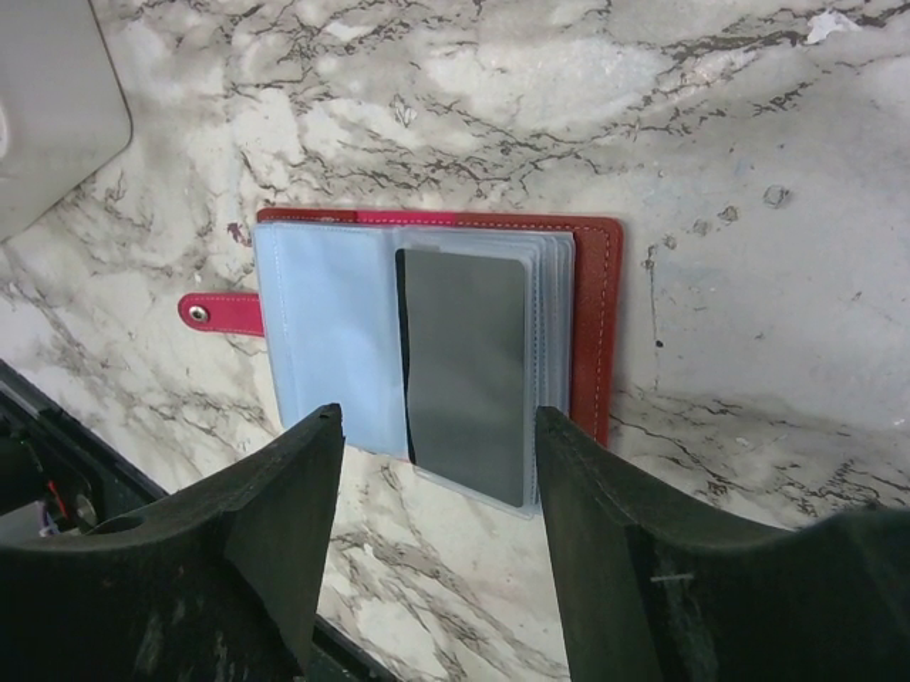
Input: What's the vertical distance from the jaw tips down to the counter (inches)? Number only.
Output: 2.2
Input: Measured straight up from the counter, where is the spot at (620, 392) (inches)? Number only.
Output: 0.0
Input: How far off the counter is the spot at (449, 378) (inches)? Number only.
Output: 0.6
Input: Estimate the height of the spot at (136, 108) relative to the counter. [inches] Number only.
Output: 0.0
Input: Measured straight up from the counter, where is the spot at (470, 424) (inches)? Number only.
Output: 0.6
